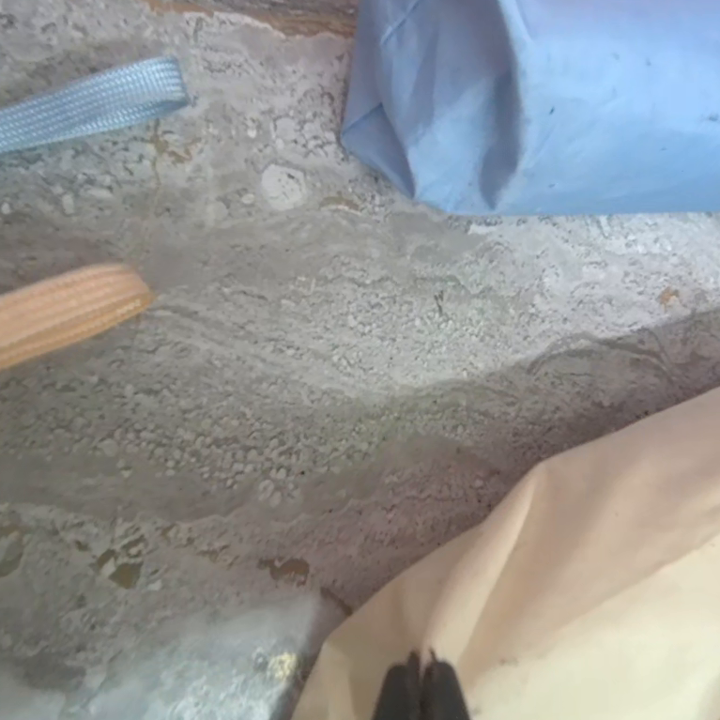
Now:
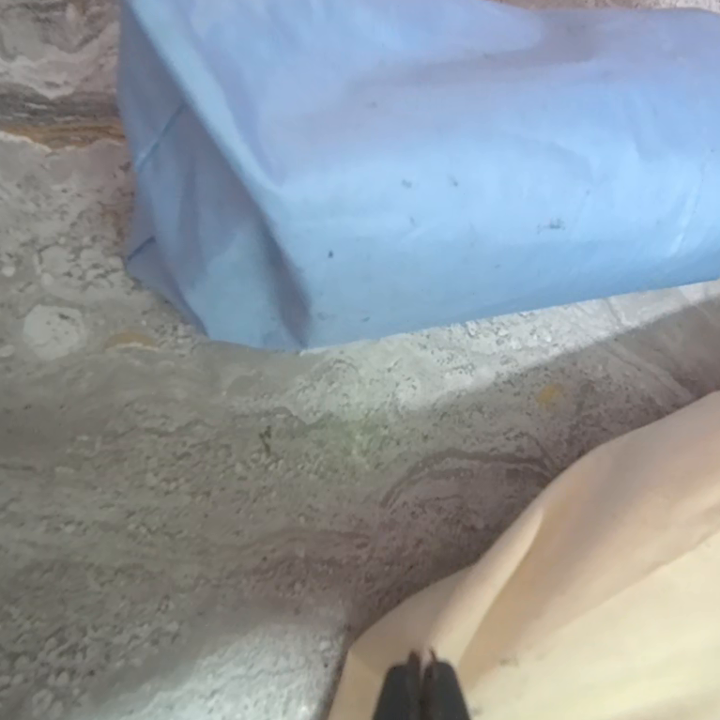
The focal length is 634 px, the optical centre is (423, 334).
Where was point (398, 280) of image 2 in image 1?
[591, 145]
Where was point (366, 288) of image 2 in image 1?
[566, 149]
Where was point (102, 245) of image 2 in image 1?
[320, 120]
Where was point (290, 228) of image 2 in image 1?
[532, 79]
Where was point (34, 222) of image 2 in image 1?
[271, 95]
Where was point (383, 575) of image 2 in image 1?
[527, 432]
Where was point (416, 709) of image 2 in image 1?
on the gripper
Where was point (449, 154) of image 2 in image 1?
[646, 37]
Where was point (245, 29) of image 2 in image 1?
out of view
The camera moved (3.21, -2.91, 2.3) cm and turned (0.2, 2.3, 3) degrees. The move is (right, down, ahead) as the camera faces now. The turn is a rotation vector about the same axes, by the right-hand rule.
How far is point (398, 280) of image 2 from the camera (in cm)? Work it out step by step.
Match in image 1: (591, 145)
Lens distortion: small, but non-square pixels can throw off triangulation
Estimated depth ≈ 11.1 cm
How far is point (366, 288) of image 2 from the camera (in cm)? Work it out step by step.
Match in image 1: (566, 149)
Lens distortion: small, but non-square pixels can throw off triangulation
Estimated depth ≈ 10.9 cm
